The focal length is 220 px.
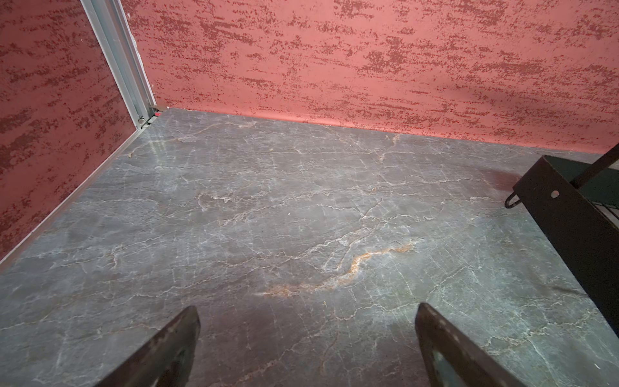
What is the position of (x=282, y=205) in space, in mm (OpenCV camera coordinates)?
(-30, 15, 266)

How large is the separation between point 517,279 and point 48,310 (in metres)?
0.43

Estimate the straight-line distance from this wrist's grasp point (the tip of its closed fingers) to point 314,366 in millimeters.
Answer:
97

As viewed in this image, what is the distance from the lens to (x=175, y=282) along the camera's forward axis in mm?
191

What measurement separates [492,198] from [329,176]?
242 mm

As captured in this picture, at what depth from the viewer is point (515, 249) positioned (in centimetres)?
25.8

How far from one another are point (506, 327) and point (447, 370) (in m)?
0.18

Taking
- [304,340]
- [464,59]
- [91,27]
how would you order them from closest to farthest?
[304,340]
[91,27]
[464,59]

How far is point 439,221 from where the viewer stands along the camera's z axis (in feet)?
0.91

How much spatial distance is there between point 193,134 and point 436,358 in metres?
0.38

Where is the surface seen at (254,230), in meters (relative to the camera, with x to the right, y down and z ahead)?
(-0.057, 0.039, 0.237)

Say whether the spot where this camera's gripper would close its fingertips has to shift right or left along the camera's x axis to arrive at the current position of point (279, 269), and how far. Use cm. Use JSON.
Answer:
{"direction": "left", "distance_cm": 2.6}

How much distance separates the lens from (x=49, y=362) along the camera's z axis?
0.15m

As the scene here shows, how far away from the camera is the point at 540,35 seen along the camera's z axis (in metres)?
0.35

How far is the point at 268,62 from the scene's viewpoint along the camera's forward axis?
1.235 ft

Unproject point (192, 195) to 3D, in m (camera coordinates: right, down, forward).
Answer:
(-0.137, 0.004, 0.261)

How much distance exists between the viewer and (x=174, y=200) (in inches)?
9.95

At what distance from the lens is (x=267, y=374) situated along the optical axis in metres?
0.15

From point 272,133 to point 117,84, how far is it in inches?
10.66

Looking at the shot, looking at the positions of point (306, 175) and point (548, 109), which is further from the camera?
point (548, 109)

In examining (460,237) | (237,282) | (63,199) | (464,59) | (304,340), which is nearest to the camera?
(304,340)

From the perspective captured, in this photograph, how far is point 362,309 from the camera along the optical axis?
192mm

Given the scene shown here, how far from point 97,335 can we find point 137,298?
0.096ft

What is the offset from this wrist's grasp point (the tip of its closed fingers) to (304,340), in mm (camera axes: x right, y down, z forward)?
(-1, 58, 78)

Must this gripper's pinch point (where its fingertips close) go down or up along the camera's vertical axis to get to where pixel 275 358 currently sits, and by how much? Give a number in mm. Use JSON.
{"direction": "down", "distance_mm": 65}

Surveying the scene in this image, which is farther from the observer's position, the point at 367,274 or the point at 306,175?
the point at 306,175

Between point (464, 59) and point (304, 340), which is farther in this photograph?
point (464, 59)
